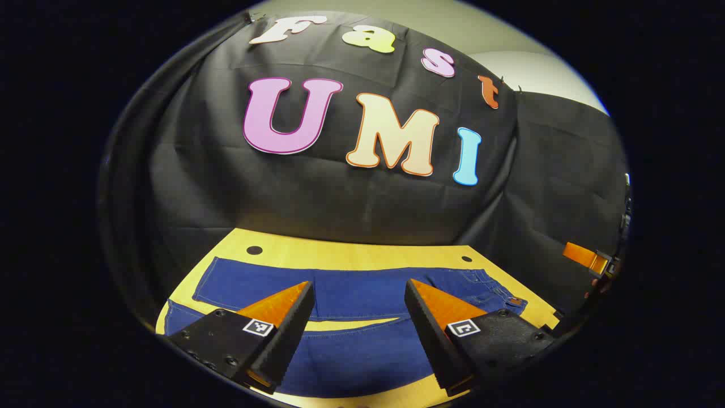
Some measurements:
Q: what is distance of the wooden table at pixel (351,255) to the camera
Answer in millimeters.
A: 575 millimeters
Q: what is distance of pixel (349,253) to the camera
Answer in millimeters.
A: 585 millimeters
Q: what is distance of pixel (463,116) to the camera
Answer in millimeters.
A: 544 millimeters
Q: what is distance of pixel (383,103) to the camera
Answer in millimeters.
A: 481 millimeters
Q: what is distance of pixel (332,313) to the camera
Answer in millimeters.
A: 307 millimeters
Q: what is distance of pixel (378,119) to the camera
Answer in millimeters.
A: 500 millimeters
